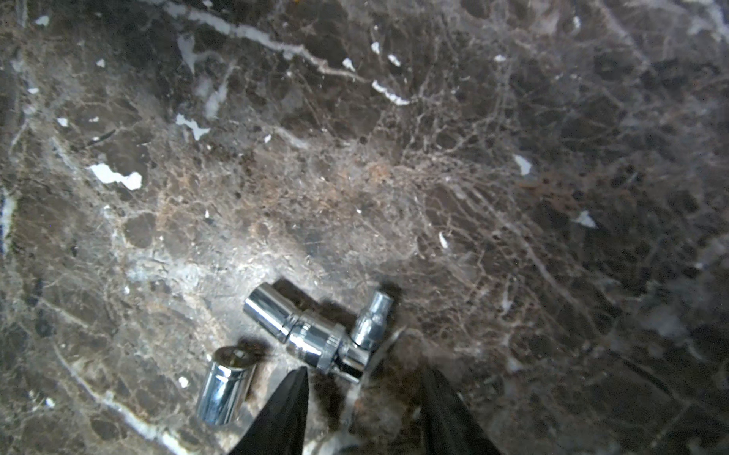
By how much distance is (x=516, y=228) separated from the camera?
0.10 m

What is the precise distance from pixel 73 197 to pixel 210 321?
9.2cm

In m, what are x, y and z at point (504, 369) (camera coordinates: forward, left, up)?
(0.095, -0.053, -0.047)

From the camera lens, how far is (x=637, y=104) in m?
0.09

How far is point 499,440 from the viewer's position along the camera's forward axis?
0.308 ft

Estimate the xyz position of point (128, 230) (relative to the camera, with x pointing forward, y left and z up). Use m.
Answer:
(0.120, 0.109, 0.001)

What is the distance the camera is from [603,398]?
0.09 meters

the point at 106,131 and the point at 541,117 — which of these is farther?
the point at 106,131

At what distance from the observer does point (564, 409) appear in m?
0.09

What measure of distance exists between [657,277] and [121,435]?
225mm

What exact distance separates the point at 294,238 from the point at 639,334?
0.13 meters

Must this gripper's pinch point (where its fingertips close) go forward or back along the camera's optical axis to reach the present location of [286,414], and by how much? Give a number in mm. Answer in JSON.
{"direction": "back", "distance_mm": 25}

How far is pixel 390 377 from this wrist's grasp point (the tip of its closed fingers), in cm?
1.2

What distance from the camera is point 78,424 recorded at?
0.12 meters

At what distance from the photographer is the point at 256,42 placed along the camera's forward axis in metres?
0.12

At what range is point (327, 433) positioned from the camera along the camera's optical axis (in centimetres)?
10.2

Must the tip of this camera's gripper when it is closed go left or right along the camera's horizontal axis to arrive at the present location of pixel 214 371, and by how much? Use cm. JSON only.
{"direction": "left", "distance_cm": 5.5}

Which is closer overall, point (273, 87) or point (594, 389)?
point (594, 389)

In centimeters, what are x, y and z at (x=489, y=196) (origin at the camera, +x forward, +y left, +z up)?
(9.8, -5.0, 1.3)

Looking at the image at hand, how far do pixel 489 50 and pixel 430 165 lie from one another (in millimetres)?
48

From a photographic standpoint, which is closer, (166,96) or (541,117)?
(541,117)

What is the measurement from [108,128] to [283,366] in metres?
0.14

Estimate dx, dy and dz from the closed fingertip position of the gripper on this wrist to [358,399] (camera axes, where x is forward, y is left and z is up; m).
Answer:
(0.006, 0.001, -0.011)

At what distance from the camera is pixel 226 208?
0.11m

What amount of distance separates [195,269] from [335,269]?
0.06 meters
